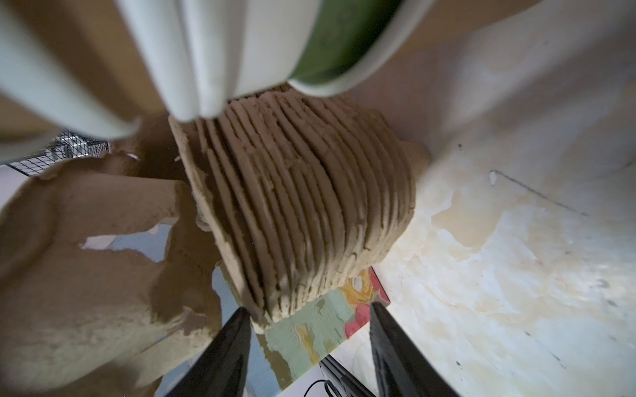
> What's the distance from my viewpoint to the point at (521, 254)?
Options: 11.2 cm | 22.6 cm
11.2 cm
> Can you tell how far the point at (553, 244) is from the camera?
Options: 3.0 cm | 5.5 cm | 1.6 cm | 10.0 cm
10.0 cm
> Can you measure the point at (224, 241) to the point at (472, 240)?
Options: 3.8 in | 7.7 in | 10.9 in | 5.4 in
5.4 in
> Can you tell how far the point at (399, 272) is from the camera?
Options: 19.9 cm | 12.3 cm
19.9 cm
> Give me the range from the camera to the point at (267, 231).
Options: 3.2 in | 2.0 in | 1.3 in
3.2 in
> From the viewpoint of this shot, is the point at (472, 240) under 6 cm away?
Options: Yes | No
No
